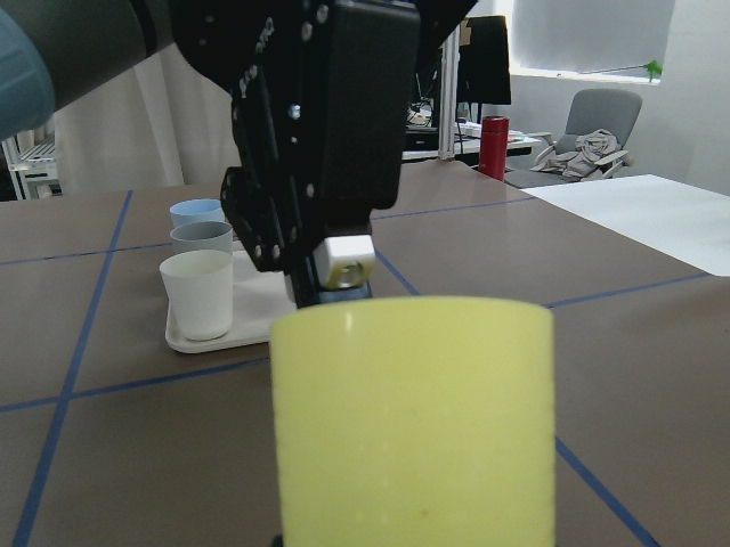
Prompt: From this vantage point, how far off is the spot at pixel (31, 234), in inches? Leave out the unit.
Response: 36.4

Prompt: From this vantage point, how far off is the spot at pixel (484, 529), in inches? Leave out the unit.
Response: 4.0

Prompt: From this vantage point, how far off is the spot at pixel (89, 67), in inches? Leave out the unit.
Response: 11.4

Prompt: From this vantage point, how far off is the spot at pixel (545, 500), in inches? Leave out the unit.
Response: 4.4

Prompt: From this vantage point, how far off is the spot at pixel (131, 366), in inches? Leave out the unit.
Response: 21.4

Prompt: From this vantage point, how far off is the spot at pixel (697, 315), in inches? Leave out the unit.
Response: 24.1

